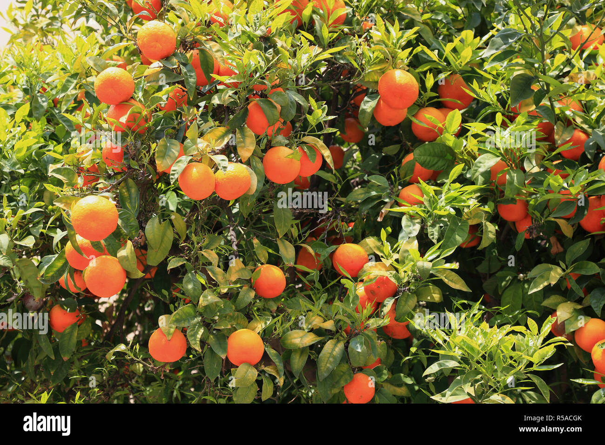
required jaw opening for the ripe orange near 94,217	0.07m
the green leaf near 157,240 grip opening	0.04m
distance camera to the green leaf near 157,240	1.37m
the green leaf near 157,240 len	0.08m
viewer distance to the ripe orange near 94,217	1.26m
